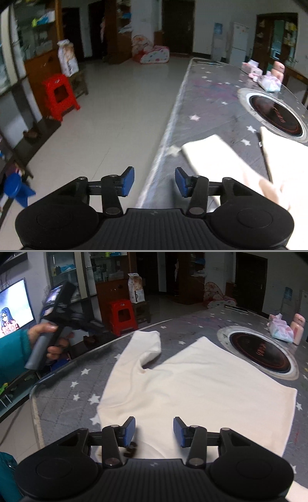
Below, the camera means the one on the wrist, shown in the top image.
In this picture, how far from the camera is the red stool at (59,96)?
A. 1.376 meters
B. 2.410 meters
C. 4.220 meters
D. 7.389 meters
A
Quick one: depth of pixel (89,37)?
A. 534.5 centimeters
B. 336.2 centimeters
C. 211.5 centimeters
B
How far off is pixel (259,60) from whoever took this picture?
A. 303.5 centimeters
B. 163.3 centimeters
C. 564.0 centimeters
A
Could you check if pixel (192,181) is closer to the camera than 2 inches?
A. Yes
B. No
B
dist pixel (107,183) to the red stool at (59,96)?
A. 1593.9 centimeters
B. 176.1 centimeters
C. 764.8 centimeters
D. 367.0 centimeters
B
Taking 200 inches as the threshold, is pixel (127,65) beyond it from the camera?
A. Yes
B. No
B
